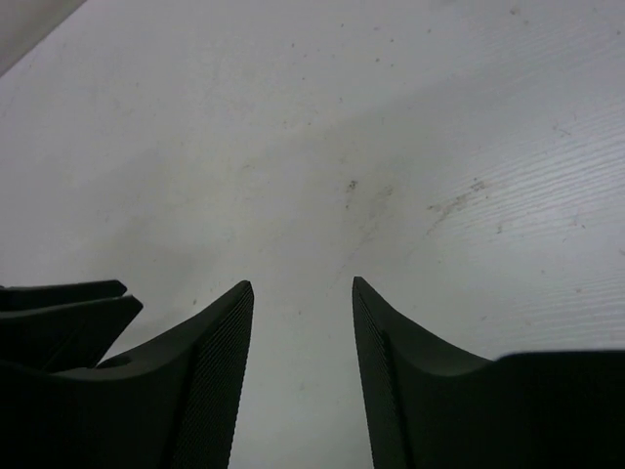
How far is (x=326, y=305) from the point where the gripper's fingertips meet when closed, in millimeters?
170

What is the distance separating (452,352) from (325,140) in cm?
27.8

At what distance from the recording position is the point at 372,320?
0.102m

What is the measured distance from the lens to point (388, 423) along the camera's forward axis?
82 mm

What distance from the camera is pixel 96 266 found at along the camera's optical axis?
46.8 centimetres

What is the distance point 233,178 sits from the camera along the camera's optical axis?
1.243 feet

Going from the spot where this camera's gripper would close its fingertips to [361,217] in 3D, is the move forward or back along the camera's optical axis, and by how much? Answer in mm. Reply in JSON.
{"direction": "forward", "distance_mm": 161}

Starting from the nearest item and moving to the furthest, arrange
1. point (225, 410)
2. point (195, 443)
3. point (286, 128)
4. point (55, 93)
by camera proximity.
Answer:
1. point (195, 443)
2. point (225, 410)
3. point (286, 128)
4. point (55, 93)

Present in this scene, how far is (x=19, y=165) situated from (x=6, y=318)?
49.6 cm

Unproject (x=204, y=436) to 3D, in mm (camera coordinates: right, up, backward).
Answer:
(-25, -46, -88)

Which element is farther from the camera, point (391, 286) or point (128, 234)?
point (128, 234)

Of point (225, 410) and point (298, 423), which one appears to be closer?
point (225, 410)

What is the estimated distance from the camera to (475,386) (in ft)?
0.140

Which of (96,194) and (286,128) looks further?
(96,194)

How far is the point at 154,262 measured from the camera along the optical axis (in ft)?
1.372

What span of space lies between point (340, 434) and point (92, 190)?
1.385 ft

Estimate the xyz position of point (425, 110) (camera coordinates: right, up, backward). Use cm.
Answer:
(8.6, 9.8, -29.6)

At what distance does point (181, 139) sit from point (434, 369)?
1.364 feet

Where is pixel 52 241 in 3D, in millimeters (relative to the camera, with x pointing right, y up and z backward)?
(-360, -5, -522)

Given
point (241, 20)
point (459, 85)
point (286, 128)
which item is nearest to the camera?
point (459, 85)

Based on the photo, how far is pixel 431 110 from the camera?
0.293 metres

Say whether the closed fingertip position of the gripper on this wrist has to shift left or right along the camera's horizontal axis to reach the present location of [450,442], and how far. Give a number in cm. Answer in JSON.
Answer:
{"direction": "right", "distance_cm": 2.4}

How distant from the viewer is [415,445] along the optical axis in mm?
65

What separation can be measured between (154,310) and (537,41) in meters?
0.417

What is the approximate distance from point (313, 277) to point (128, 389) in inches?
10.67

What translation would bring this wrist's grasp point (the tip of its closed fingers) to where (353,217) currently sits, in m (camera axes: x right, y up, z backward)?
(0.037, 0.036, -0.164)

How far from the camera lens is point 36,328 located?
22.9cm
